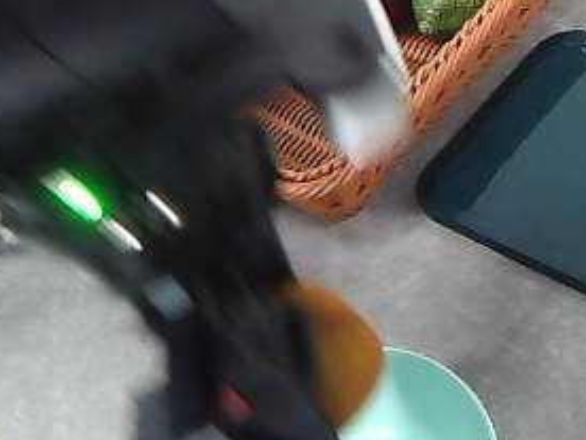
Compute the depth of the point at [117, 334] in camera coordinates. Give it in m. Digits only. 0.54
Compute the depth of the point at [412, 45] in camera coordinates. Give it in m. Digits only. 0.61
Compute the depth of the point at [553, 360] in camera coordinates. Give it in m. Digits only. 0.45
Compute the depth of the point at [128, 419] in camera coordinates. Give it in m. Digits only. 0.51
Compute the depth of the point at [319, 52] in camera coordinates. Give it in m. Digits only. 0.23
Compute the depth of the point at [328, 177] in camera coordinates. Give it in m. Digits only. 0.49
